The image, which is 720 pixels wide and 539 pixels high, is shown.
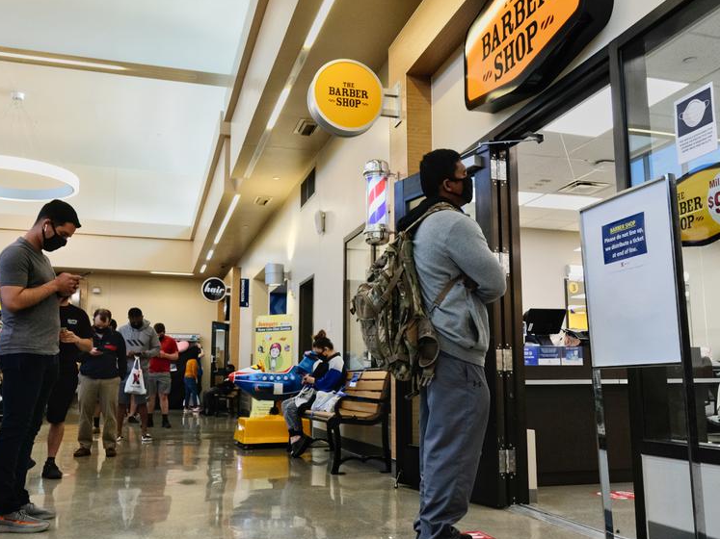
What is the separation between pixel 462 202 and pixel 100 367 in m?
4.80

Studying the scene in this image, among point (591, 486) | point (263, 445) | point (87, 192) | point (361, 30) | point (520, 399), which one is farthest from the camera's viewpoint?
point (87, 192)

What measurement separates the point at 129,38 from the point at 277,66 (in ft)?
11.3

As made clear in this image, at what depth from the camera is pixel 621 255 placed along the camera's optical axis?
254 cm

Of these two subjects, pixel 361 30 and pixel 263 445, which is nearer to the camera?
pixel 361 30

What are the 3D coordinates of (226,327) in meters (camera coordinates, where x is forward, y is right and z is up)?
(16.26, -3.35, -1.46)

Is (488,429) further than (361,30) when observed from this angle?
No

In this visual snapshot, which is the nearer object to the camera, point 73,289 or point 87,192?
point 73,289

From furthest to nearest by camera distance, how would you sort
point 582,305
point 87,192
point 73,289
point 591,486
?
1. point 87,192
2. point 582,305
3. point 591,486
4. point 73,289

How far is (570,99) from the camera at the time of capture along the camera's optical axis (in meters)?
3.46

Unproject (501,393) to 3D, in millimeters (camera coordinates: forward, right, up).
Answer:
(3957, 855, -748)

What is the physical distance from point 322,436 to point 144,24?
5.92 m

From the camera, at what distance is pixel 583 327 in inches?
440

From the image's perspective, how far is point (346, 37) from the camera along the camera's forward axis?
585cm

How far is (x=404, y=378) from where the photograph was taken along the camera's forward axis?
2351 mm

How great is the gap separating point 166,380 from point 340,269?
329cm

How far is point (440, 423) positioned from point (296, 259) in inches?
320

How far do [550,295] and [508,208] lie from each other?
818 cm

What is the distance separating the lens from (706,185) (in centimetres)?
256

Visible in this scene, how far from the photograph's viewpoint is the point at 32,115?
12.5m

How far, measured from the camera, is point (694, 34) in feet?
8.80

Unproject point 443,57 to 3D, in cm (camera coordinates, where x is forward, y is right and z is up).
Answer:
(500, 64, 163)

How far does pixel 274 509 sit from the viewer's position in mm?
3781
